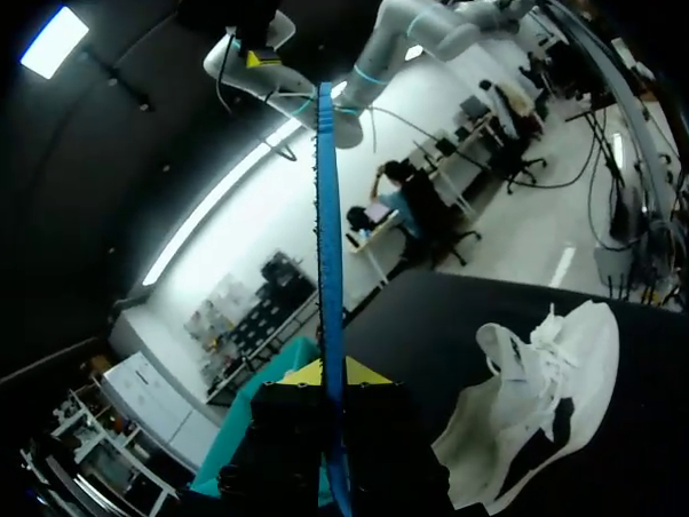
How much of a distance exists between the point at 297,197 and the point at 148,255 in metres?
2.36

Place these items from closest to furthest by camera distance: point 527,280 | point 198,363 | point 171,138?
point 527,280, point 171,138, point 198,363

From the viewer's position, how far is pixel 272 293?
273.0 centimetres

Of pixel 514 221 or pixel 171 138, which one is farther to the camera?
pixel 171 138

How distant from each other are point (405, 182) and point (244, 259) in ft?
7.47

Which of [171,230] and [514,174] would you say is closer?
[514,174]

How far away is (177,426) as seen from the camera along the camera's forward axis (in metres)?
1.85

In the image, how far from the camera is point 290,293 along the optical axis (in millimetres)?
2744

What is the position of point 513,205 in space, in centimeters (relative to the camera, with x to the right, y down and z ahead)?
(181.2, -58.7, 209.3)

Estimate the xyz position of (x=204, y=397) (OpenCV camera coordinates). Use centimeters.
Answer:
(-198.5, 196.2, 259.1)

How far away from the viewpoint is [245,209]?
309.8cm

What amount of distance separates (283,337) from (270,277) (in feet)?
3.21

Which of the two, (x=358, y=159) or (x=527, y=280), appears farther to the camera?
(x=358, y=159)

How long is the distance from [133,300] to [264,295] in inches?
91.96

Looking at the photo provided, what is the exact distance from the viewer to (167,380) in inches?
92.18

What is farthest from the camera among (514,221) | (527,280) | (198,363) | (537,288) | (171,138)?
(198,363)

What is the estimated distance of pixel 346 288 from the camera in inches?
126.56

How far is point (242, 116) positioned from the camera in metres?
2.68

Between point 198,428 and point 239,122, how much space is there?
4.13 metres

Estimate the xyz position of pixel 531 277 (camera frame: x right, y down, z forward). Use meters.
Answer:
(1.235, 0.109, 1.241)

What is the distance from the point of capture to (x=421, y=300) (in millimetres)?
612

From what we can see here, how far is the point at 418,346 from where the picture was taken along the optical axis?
459mm

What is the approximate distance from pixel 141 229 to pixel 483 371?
3.90 meters
